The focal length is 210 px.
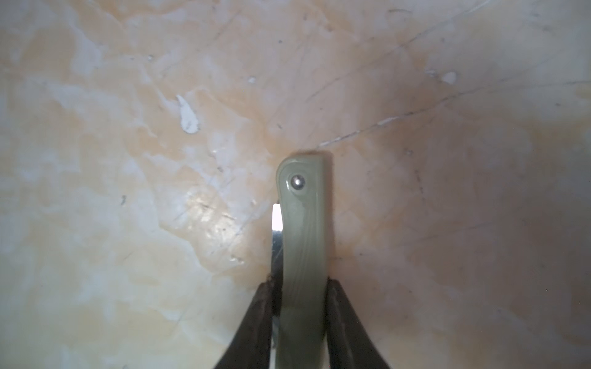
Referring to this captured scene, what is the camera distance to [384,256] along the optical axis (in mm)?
99

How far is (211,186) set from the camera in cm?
9.5

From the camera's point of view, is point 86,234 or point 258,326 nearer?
point 258,326

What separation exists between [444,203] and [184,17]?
14.2cm

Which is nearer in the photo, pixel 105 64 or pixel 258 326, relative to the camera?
pixel 258 326

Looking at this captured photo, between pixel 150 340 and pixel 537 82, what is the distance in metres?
0.214

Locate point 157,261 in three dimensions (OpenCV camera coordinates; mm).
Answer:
(-66, 35, 97)

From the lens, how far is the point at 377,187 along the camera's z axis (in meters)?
0.096

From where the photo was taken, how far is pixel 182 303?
0.098m

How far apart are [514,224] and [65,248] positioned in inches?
8.39

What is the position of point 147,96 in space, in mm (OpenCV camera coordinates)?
(-67, -36, 92)

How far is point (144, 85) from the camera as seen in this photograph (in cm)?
9.2

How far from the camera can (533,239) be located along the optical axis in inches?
3.90

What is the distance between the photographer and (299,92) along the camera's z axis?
93 mm

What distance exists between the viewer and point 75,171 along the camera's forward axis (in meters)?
0.094

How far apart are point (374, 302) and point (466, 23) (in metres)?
0.127
